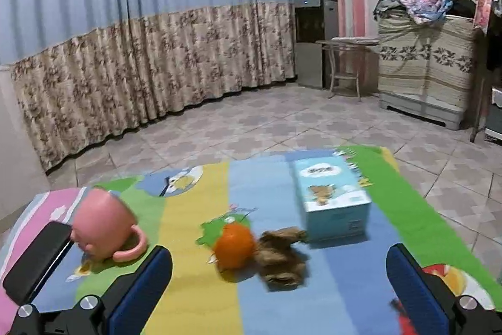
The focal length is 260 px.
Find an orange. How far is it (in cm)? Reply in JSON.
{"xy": [233, 240], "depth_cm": 25.1}
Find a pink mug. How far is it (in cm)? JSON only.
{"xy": [105, 222], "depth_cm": 25.6}
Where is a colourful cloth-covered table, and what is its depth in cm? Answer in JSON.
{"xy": [200, 329], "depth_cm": 20.3}
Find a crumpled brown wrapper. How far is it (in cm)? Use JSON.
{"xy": [280, 260], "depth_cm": 24.7}
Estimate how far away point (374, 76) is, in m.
2.308
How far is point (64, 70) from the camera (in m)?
1.433
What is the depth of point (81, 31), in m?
1.396
